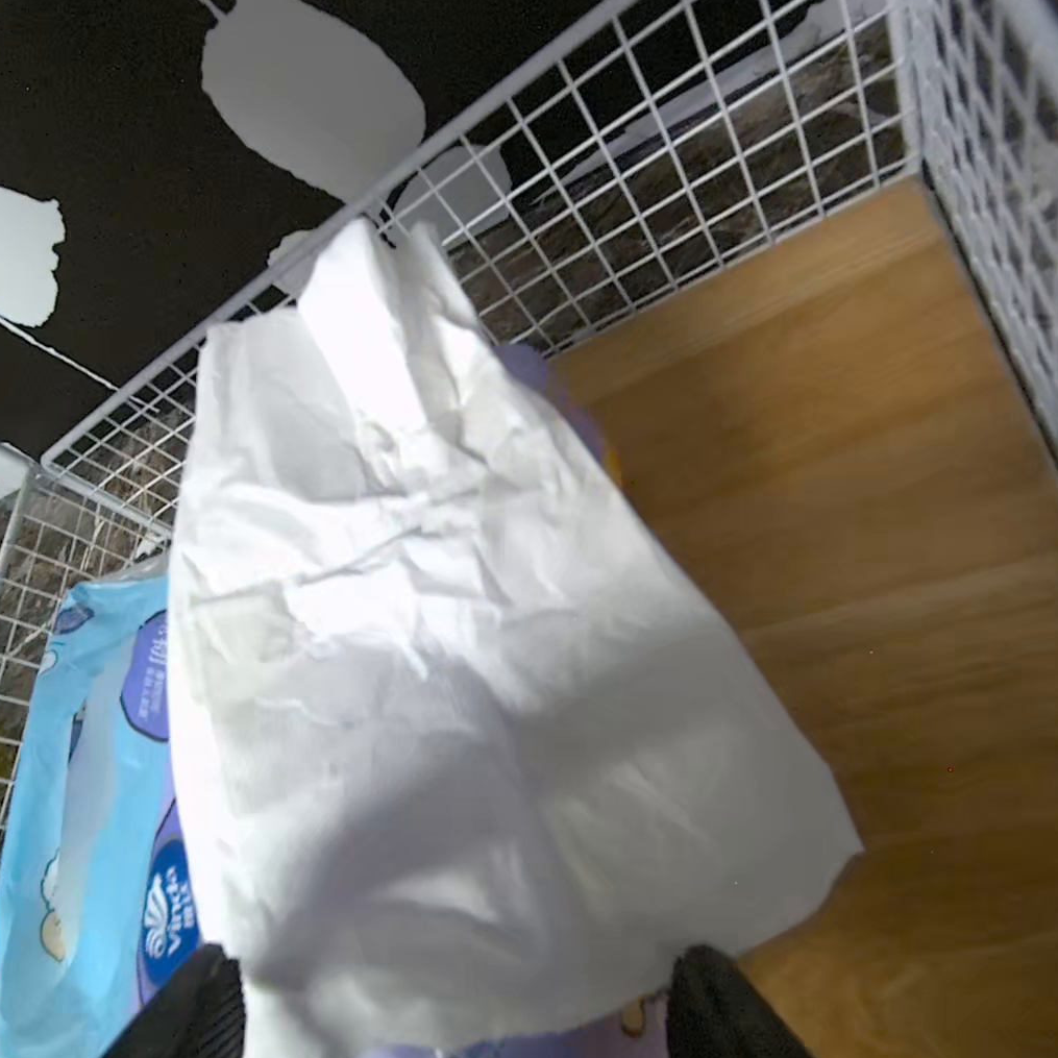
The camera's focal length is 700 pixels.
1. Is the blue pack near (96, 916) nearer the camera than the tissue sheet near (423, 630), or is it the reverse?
The tissue sheet
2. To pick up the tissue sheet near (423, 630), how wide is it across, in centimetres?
Roughly 8.6 cm
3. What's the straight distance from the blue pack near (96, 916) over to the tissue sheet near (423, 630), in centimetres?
Roughly 14.2 cm
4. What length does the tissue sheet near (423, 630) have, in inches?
Roughly 5.3 in
